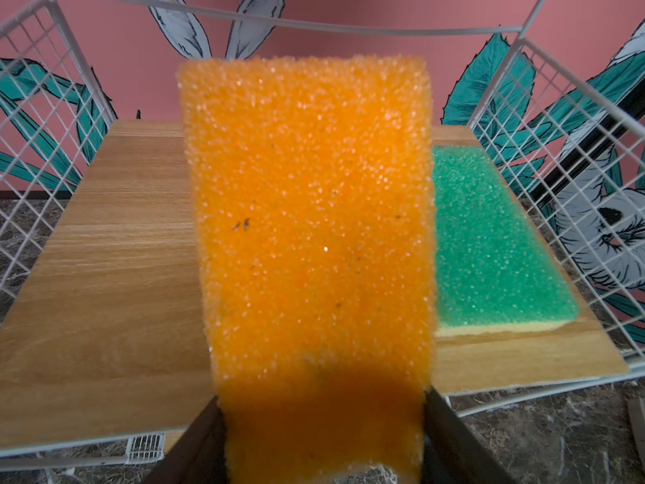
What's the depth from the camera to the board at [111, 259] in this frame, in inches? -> 5.5 in
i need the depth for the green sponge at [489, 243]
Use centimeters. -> 14.1 cm
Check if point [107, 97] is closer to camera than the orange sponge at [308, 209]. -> no
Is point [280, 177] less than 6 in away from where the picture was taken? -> yes
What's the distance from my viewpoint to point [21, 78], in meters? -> 0.340 m
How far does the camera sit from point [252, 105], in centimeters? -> 6.5 cm
